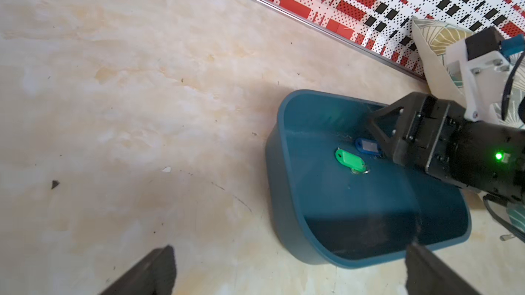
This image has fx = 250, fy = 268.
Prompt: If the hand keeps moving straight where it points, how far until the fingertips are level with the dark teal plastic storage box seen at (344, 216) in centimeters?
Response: 14.9

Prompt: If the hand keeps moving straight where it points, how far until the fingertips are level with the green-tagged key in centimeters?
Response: 20.7

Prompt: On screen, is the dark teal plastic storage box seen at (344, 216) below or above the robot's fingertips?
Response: above

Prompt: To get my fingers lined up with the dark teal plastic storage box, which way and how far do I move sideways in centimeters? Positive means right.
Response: +6.6

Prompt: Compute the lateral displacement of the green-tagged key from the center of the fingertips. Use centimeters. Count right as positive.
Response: +7.8

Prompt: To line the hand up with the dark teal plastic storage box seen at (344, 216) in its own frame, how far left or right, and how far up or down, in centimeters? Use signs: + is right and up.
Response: +6.6, -13.8

